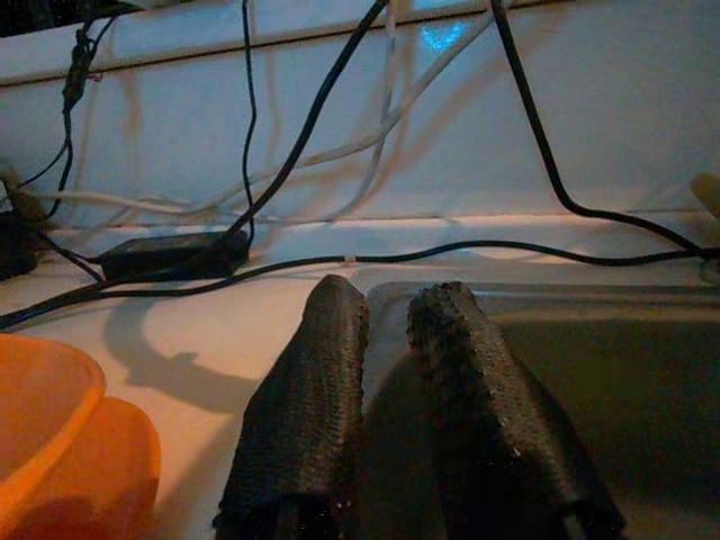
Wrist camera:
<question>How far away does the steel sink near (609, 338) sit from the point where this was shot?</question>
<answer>293 mm</answer>
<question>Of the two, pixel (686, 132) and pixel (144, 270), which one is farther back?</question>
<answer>pixel (144, 270)</answer>
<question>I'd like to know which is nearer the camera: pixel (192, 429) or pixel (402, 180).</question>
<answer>pixel (192, 429)</answer>
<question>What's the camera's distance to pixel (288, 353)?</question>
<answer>75 mm</answer>
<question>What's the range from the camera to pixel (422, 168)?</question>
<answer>380 mm</answer>
